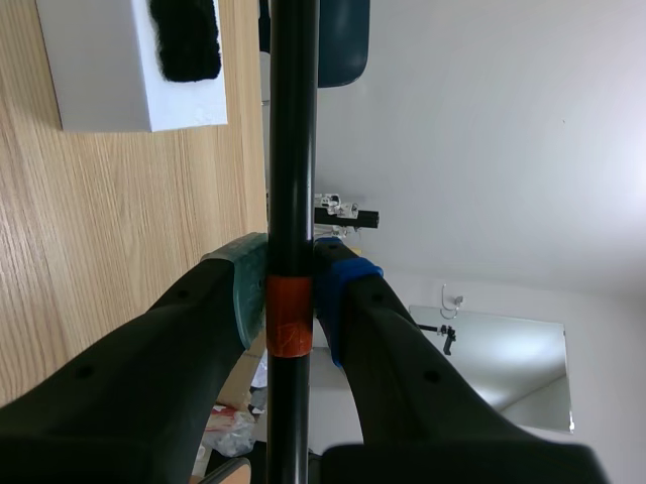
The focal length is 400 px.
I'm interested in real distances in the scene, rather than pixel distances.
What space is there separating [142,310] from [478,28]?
1.225 meters

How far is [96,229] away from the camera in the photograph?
331mm

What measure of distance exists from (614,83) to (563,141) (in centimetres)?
25.4

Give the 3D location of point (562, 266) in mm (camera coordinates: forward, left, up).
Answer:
(2054, -1224, -141)

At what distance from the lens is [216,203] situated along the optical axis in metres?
0.512

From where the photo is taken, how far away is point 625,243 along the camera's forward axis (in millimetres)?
1792

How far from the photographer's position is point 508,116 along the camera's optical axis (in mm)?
1394

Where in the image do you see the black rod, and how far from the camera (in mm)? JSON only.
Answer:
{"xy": [294, 132], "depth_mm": 108}

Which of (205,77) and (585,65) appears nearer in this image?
(205,77)

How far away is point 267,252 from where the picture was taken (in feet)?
0.383

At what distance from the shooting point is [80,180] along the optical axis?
31.0 centimetres

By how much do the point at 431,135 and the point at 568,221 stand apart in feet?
2.556

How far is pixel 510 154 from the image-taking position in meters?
1.535

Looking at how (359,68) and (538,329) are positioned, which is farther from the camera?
(538,329)

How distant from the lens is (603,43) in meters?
1.121

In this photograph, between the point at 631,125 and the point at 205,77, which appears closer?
the point at 205,77

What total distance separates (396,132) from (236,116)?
1137 millimetres

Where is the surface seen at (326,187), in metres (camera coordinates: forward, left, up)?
(1.960, 0.015, 0.262)
